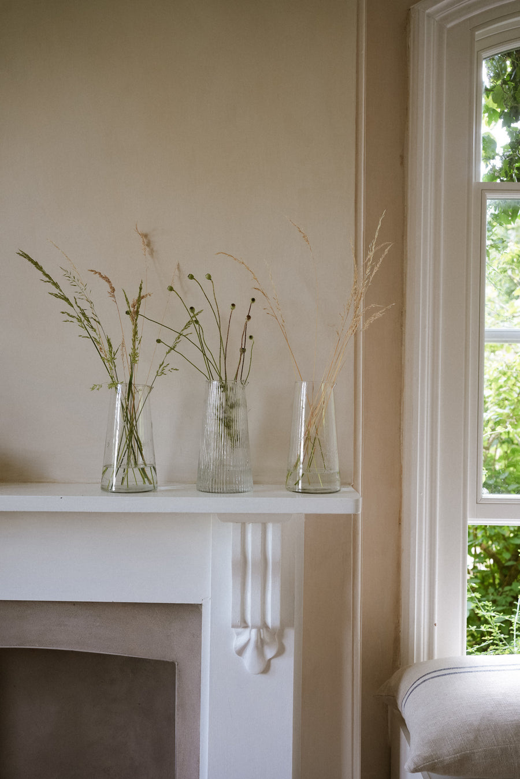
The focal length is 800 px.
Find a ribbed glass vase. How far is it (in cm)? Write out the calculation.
Pixel: (225, 440)
Endpoints: (223, 491), (225, 382)
Size in the image = √((225 − 223)² + (491 − 382)²) = 109 px
Real size ≈ 20.5 cm
Depth = focal length × real size / size in the image = 800 × 20.5 / 109 = 150.5 cm
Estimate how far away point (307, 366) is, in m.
1.603
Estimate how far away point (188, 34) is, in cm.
161.4
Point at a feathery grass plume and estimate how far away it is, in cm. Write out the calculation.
Pixel: (319, 398)
Endpoints: (305, 489), (383, 213)
Size in the image = √((383 − 305)² + (489 − 213)²) = 287 px
Real size ≈ 55.4 cm
Depth = focal length × real size / size in the image = 800 × 55.4 / 287 = 154.4 cm
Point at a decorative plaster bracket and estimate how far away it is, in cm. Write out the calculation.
Pixel: (256, 587)
Endpoints: (256, 516), (256, 673)
Size in the image = 673 − 516 = 157 px
Real size ≈ 30.3 cm
Depth = focal length × real size / size in the image = 800 × 30.3 / 157 = 154.4 cm
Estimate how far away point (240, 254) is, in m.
1.602
